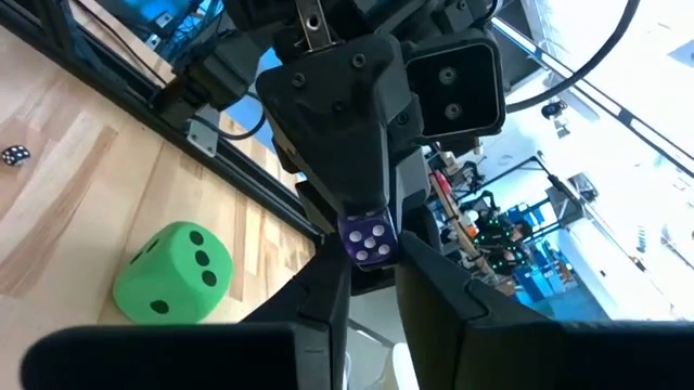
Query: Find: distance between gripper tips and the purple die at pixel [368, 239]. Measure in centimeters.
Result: The purple die at pixel [368, 239] is 1.6 centimeters away.
